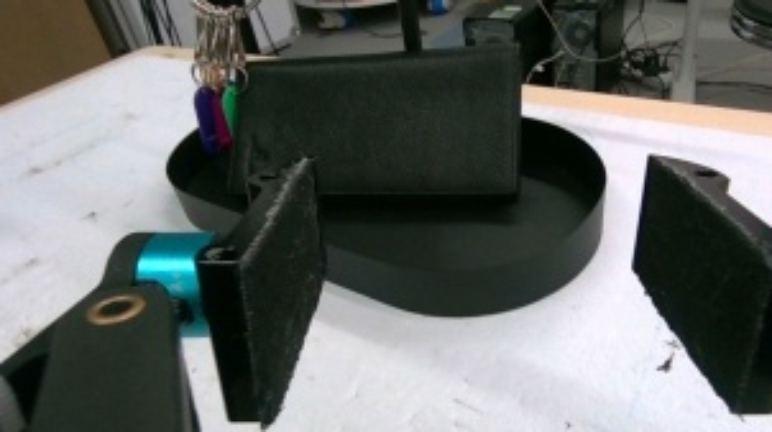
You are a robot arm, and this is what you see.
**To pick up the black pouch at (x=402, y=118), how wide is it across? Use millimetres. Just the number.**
87

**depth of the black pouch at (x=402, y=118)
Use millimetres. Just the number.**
335

